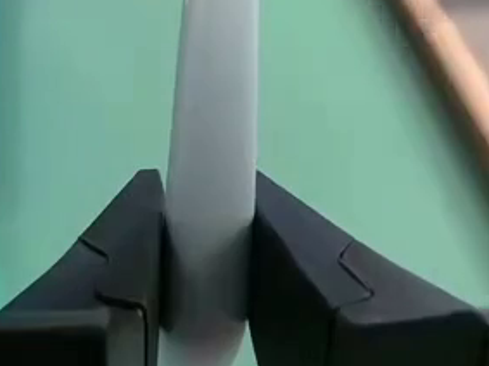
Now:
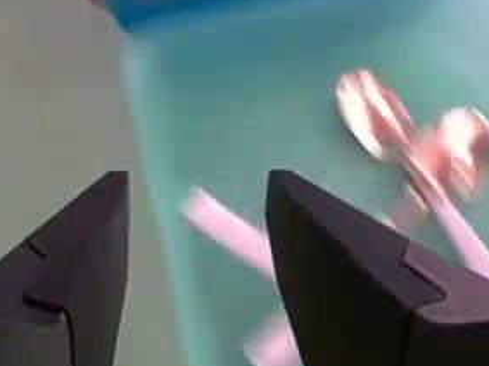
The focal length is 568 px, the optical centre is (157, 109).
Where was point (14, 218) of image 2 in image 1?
out of view
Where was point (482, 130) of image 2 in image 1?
out of view
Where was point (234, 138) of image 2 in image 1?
out of view
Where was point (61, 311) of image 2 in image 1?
on the gripper
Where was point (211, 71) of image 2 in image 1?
out of view
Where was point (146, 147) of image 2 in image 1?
out of view
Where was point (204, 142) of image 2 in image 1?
out of view
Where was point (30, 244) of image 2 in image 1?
on the gripper
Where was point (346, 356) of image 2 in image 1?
on the gripper
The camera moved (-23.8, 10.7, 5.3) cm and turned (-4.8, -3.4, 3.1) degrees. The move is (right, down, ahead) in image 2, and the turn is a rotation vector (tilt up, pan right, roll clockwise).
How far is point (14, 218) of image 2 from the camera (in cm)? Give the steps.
In image 1: out of view, so can't triangulate
Depth by eye ≈ 28.4 cm
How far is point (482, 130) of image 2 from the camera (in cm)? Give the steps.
In image 1: out of view, so can't triangulate
Depth by eye ≈ 26.6 cm
